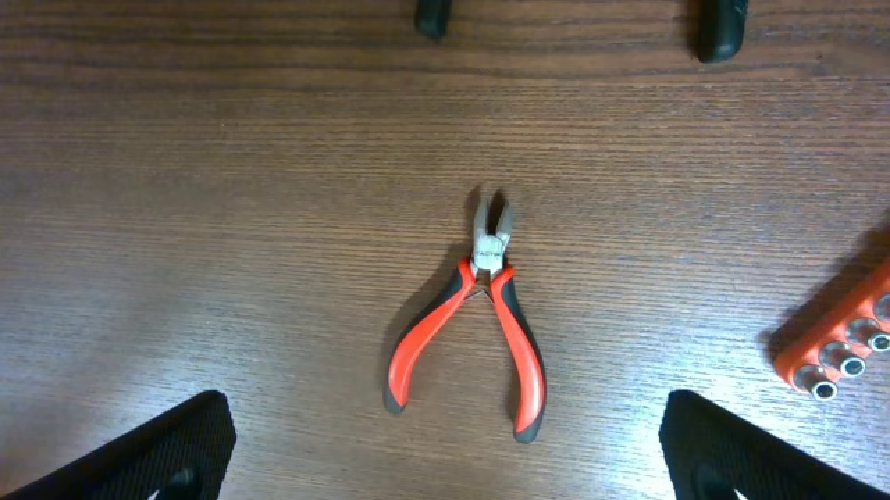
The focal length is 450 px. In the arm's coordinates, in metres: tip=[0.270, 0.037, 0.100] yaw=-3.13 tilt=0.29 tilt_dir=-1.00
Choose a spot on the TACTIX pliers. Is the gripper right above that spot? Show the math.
TACTIX pliers: at (490, 243)
Where the gripper would land: (479, 283)
Offset right in the image ≈ 0.005 m
Offset up in the image ≈ 0.019 m
Image right, in the arm's axes = (cos(yaw), sin(yaw)) = (cos(-3.13), sin(-3.13)) = (-1.000, -0.012)
Image up, in the arm's axes = (-sin(yaw), cos(yaw)) = (0.012, -1.000)
Move = offset right × image right + offset up × image up = 0.005 × (-1.000, -0.012) + 0.019 × (0.012, -1.000) = (-0.005, -0.019) m
New position = tip + move = (0.270, 0.037) + (-0.005, -0.019) = (0.265, 0.018) m
Distance to move = √((-0.005)² + (-0.019)²) = 0.01965 m
Lined up (within 0.02 m)? 0.01965 < 0.02, so yes
